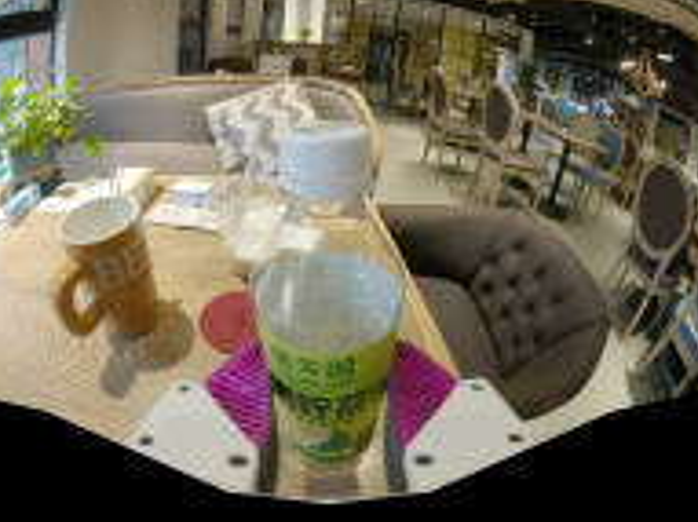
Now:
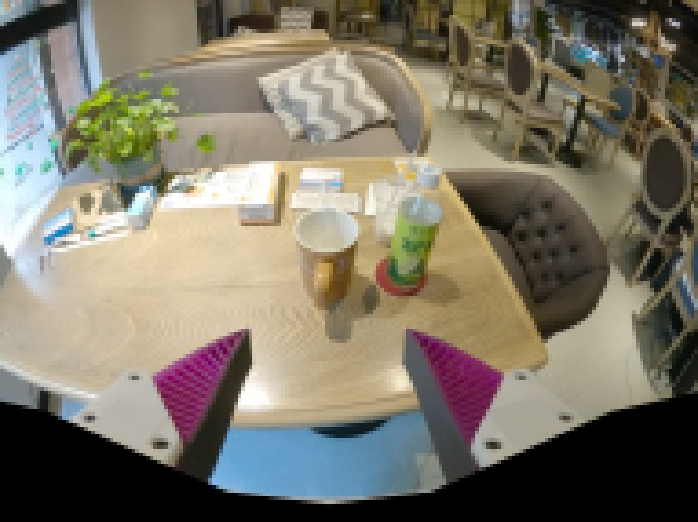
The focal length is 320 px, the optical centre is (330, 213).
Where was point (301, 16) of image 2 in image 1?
[279, 62]
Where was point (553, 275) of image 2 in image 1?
[529, 337]
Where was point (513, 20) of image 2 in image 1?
[498, 75]
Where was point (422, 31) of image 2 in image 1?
[404, 86]
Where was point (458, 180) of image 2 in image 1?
[398, 216]
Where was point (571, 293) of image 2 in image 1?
[555, 361]
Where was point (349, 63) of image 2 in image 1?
[298, 94]
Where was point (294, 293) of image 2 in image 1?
hidden
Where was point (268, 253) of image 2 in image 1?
hidden
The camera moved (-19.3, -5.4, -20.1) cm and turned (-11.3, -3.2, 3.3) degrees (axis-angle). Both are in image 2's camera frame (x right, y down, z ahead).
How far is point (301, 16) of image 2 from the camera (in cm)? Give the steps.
Match in image 1: (279, 62)
Lens distortion: too large to triangulate
Estimated depth ≈ 343.5 cm
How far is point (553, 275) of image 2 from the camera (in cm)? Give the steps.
Match in image 1: (529, 337)
Lens distortion: too large to triangulate
Estimated depth ≈ 74.0 cm
